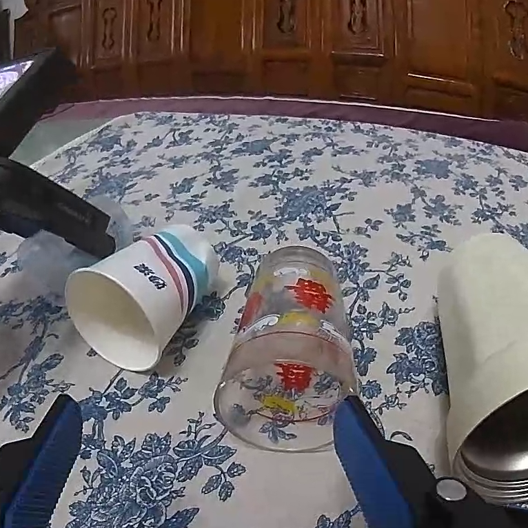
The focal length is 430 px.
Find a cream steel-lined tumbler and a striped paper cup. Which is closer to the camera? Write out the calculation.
Cream steel-lined tumbler: pixel (526, 353), depth ≈ 12.6 cm
Striped paper cup: pixel (138, 299), depth ≈ 22.1 cm
Comparison: 12.6 < 22.1
Closer: cream steel-lined tumbler
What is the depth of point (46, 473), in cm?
8.9
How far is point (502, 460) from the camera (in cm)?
16.0
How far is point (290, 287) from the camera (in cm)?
21.1
